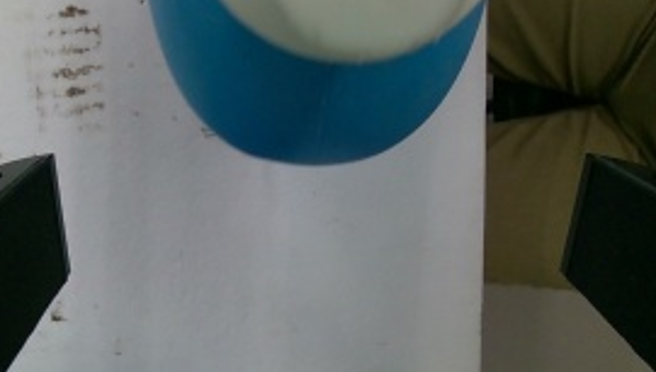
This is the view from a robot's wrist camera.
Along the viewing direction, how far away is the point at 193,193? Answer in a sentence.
From the lens, the point at 193,193 is about 0.301 meters away.

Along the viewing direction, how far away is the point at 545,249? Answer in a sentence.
From the lens, the point at 545,249 is about 0.463 meters away.

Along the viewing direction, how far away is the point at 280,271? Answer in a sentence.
From the lens, the point at 280,271 is about 0.314 meters away.

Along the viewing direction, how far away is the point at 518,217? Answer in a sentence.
From the lens, the point at 518,217 is about 0.461 meters away.

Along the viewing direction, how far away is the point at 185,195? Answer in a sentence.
From the lens, the point at 185,195 is about 0.301 meters away.

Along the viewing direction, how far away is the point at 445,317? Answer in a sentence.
From the lens, the point at 445,317 is about 0.331 meters away.

